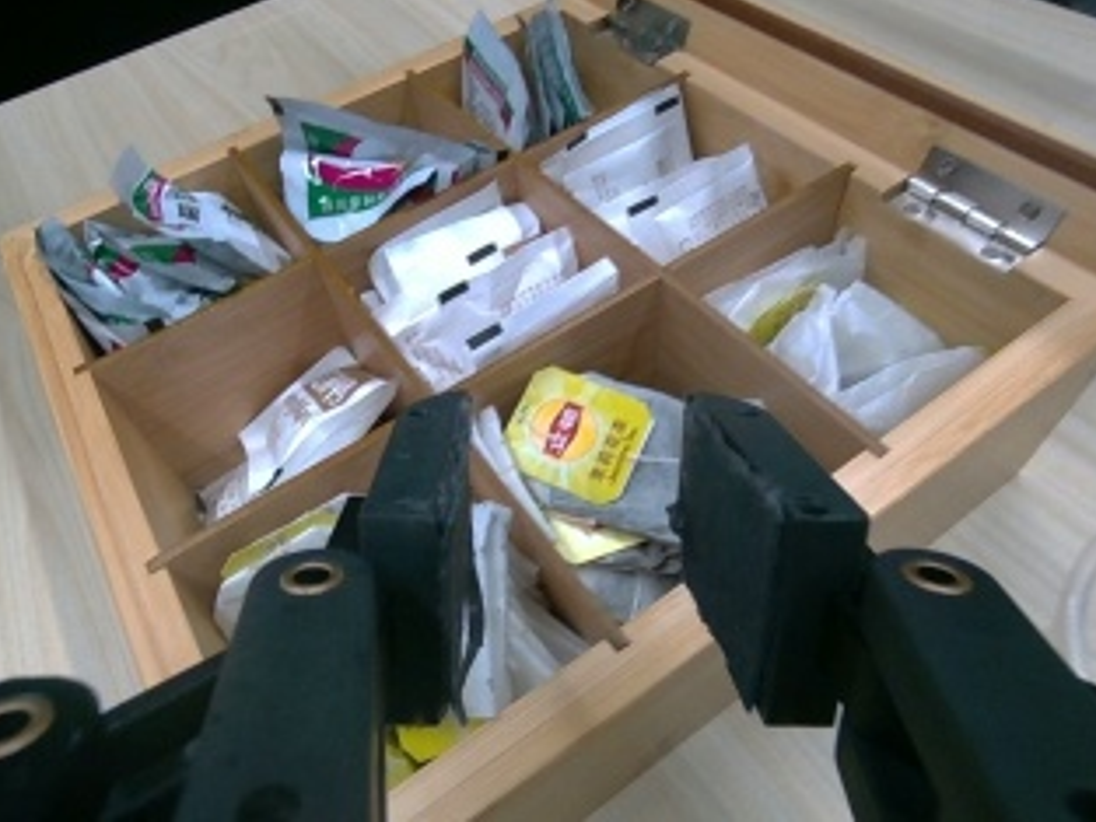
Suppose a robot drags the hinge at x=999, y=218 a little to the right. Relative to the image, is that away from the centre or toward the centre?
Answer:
away from the centre
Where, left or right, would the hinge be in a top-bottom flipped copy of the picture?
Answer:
right
